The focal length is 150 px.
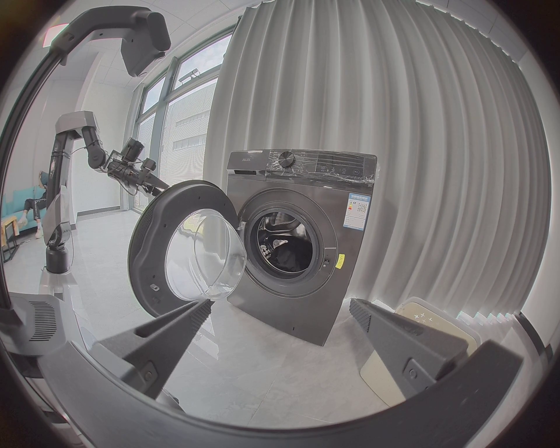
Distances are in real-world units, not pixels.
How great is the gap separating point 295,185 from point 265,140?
65.7cm

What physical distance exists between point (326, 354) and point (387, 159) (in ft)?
3.551

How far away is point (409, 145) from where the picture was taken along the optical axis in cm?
60.7

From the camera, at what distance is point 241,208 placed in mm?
644

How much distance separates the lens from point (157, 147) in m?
1.846

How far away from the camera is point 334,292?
517mm

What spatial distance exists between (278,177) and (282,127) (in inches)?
23.87

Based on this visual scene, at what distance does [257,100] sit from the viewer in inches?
35.41

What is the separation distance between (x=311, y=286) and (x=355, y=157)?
1.589ft

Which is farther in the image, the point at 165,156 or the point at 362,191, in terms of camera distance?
the point at 165,156

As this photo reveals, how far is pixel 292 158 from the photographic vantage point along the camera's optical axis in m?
0.489

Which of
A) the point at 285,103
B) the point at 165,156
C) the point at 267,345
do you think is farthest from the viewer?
the point at 165,156

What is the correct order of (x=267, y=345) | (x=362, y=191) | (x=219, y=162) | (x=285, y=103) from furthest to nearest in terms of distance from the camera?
(x=219, y=162)
(x=285, y=103)
(x=267, y=345)
(x=362, y=191)

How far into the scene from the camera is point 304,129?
0.863 meters

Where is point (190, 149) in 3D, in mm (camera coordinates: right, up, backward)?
(-1120, 926, -1602)

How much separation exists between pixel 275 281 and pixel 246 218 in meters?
0.303

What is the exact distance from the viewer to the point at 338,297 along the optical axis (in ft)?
1.680

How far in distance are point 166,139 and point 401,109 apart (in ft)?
9.211

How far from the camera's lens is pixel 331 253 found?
1.657 feet

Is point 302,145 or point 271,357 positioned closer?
point 271,357

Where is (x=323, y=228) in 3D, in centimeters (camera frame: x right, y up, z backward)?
(14.6, -1.7, -50.4)

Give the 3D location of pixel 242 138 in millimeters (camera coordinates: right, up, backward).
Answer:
(-278, 631, -1021)

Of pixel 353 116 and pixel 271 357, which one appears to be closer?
pixel 271 357
